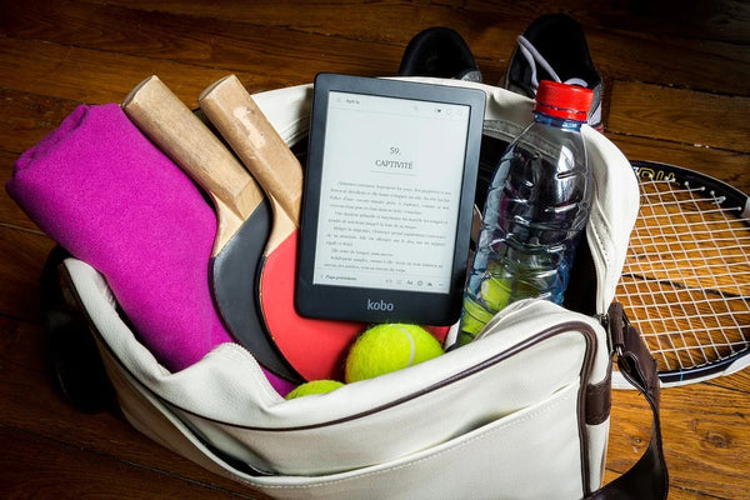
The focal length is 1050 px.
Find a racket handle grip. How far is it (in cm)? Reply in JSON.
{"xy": [255, 141], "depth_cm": 69.7}
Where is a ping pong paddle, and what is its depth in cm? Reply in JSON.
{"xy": [230, 211], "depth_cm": 71.8}
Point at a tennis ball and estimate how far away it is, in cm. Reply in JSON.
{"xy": [389, 350], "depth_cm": 71.4}
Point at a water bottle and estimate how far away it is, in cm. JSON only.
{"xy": [531, 211], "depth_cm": 77.7}
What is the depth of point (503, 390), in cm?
61.6
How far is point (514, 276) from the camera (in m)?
0.787
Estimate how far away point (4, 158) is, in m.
0.993
